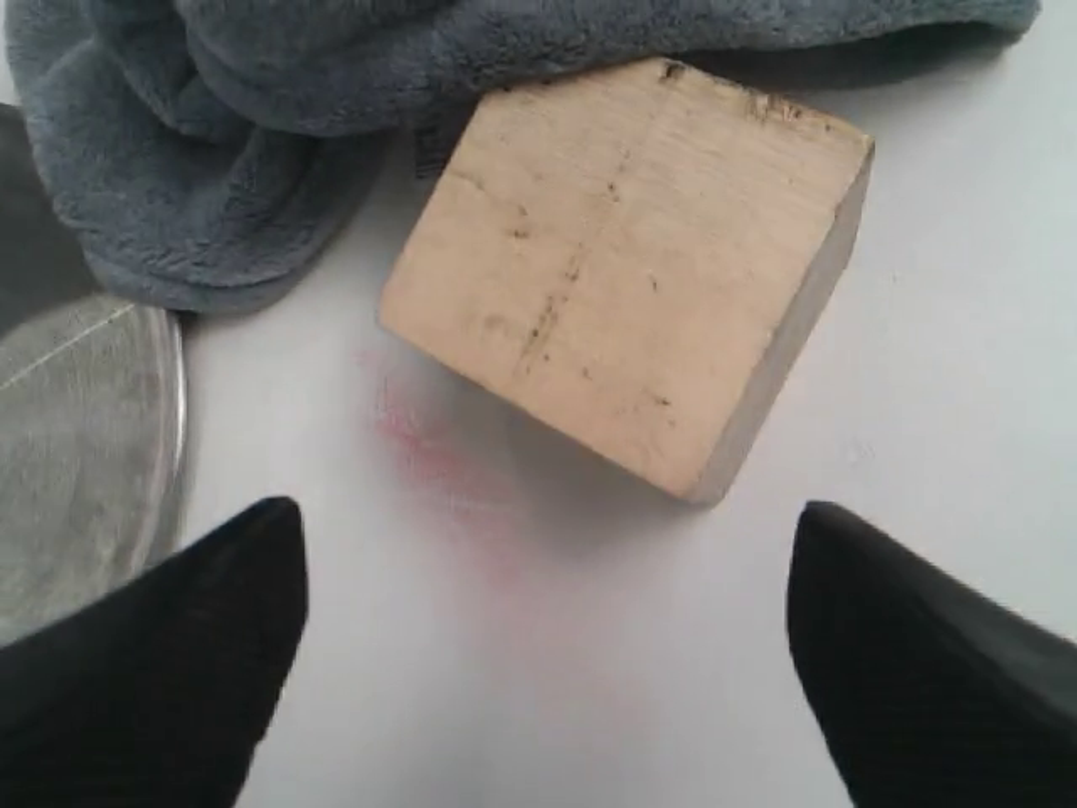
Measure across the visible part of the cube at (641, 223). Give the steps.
True size ~ 7.7 cm
Edges: (539, 419), (717, 78)
Size in the image = sqrt((717 - 539)**2 + (419 - 78)**2) = 385 px
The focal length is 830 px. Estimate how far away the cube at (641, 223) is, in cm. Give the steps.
Distance from the camera = focal length * true size / size in the image = 830 * 7.7 / 385 = 16.6 cm
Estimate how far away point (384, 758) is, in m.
0.25
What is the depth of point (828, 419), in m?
0.23
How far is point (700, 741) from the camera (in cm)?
22.6
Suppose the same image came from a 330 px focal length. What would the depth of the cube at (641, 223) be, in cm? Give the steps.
Distance from the camera = focal length * true size / size in the image = 330 * 7.7 / 385 = 6.6 cm
